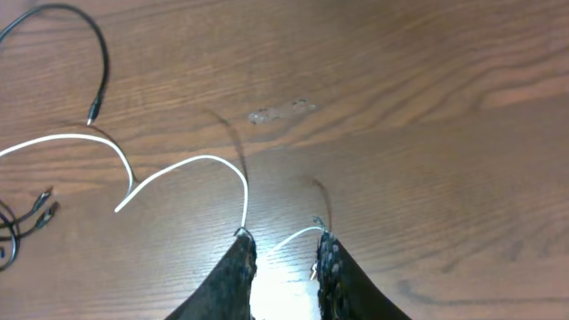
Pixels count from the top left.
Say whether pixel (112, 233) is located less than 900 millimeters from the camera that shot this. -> Yes
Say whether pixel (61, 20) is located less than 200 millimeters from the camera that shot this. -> No
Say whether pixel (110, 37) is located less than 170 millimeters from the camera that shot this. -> No
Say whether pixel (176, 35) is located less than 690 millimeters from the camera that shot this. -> Yes
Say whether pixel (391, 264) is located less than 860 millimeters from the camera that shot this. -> Yes
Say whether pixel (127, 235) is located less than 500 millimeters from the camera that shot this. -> Yes
